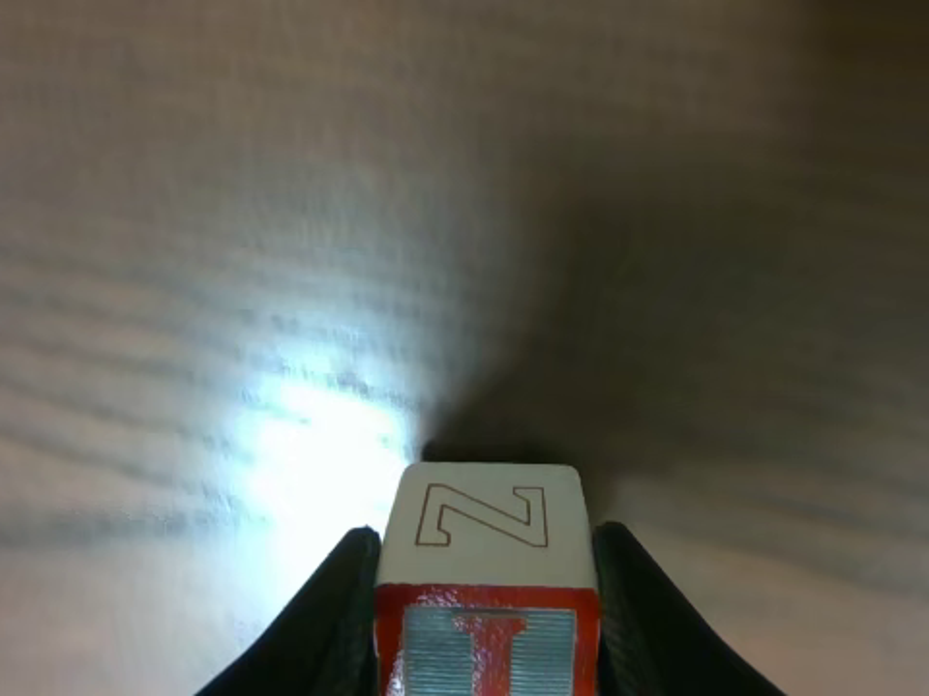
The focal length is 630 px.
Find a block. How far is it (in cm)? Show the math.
Pixel: (488, 582)
Edges: (378, 579), (595, 579)
Size in the image = 595 - 378 = 217 px
Actual size ~ 2.7 cm
Distance from the camera = focal length * actual size / size in the image = 630 * 2.7 / 217 = 7.8 cm
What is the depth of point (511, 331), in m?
0.106
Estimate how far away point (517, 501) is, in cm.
9.2
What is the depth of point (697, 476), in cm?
10.9
